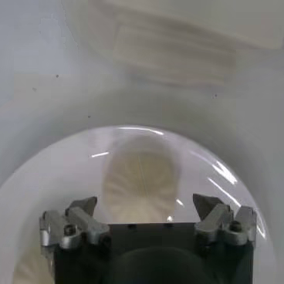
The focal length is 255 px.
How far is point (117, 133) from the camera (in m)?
0.273
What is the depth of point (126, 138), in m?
0.276
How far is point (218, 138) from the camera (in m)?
0.309
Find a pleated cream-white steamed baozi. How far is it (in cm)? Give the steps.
Position in the image: (140, 174)
Edge pixels: (102, 187), (177, 187)
Apparent span = 177 - 102 = 75 px
Real span ≈ 8.3 cm
Distance = focal length · real span / apparent span = 255 · 8.3 / 75 = 28.2 cm
